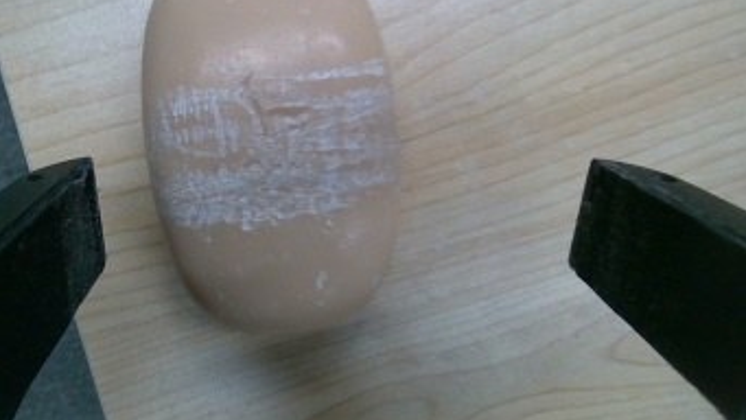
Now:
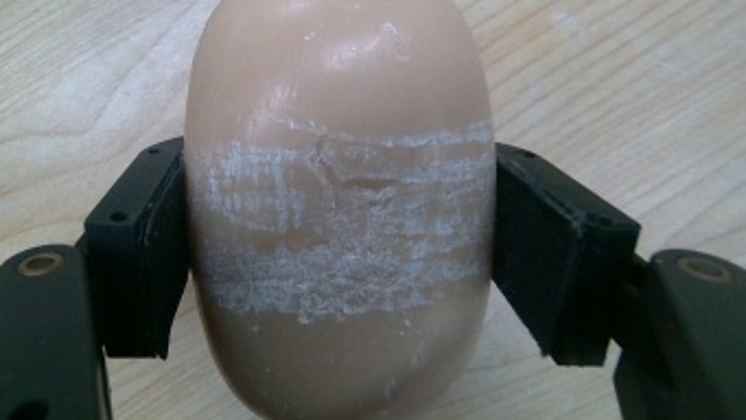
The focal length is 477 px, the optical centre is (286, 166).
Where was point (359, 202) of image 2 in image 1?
moved
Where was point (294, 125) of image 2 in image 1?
moved
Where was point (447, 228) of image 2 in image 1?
moved
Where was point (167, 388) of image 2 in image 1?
hidden
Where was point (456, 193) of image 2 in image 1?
moved
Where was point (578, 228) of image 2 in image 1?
on the gripper
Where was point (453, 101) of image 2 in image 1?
moved
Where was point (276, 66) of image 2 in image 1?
moved
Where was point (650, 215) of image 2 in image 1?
out of view
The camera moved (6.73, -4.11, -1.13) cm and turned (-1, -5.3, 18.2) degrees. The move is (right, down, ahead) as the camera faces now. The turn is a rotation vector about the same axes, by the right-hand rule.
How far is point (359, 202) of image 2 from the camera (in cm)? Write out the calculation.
Match in image 1: it moved, so can't triangulate
Depth ≈ 6.8 cm
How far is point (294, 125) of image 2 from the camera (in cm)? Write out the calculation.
Match in image 1: it moved, so can't triangulate
Depth ≈ 6.6 cm
